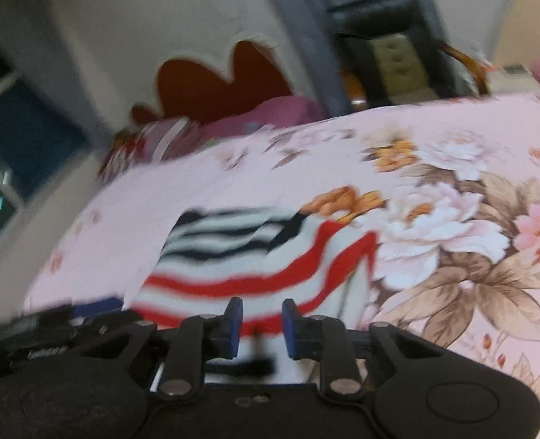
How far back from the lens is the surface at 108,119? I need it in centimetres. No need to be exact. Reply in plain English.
Relative to the camera, the surface at 108,119 sits at a depth of 199 cm.
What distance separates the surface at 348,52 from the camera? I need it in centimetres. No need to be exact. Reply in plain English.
From where the picture was taken, the surface at 348,52 is about 112 cm away.
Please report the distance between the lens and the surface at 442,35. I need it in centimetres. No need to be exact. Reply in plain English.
The surface at 442,35 is at a depth of 98 cm.
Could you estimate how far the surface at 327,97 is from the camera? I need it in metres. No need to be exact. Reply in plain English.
The estimated depth of the surface at 327,97 from the camera is 1.49 m.
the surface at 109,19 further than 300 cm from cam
No
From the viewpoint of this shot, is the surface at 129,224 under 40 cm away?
No
